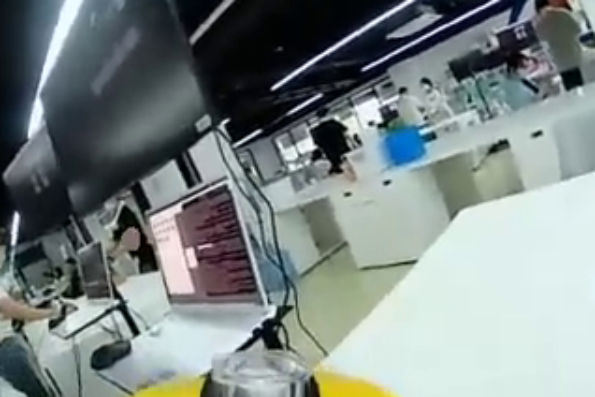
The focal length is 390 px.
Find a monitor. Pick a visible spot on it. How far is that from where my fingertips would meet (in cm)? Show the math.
Where the fingertips would meet: pixel (297, 363), depth ≈ 12.8 cm
Monitor: pixel (203, 246), depth ≈ 73.0 cm
Forward = object depth - fingertip depth = 73.0 - 12.8 = 60.2 cm
Right of the fingertips ≈ -12.7 cm
Down from the fingertips ≈ 2.5 cm
Total distance = √(forward² + right² + down²) = √(60.2² + (-12.7)² + 2.5²) = 61.6 cm
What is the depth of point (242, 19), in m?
3.772
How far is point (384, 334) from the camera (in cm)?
65.5
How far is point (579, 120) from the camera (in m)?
0.931
